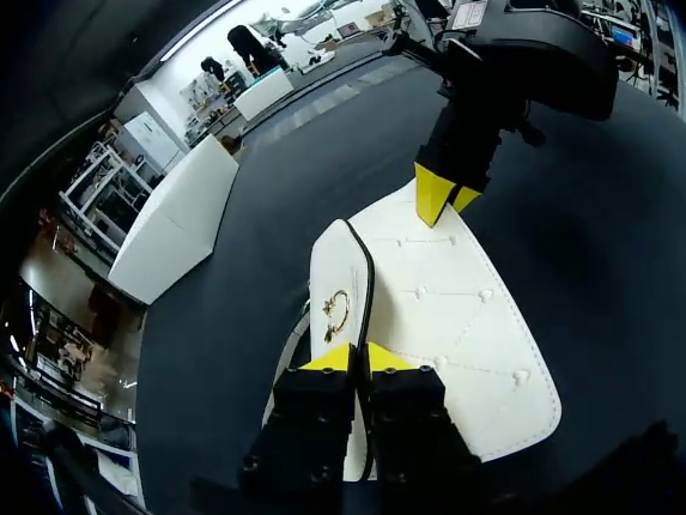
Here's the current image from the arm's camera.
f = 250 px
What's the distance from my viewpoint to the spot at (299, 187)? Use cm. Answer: 43.2 cm.
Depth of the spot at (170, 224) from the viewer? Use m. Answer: 0.391 m.
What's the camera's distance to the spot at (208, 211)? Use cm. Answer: 49.5 cm.
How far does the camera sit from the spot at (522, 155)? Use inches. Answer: 9.5 in.
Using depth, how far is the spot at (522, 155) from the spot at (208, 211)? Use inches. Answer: 22.8 in.
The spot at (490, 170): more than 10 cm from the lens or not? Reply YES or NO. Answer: YES.
